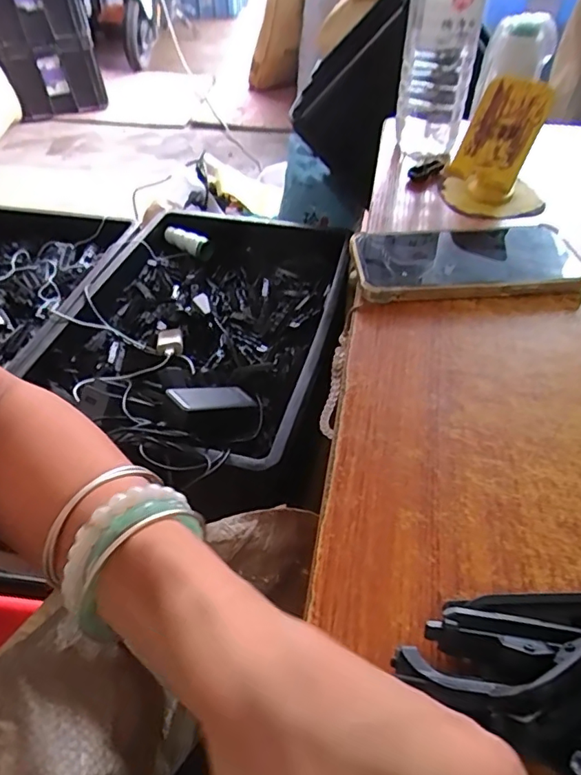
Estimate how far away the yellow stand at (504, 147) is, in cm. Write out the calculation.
Edge pixels: (499, 76), (498, 219)
True size ≈ 12.5 cm
Size in the image = √((499 − 498)² + (219 − 76)²) = 143 px
Focal length ≈ 520 px
Distance = focal length × true size ÷ size in the image = 520 × 12.5 ÷ 143 = 45.5 cm
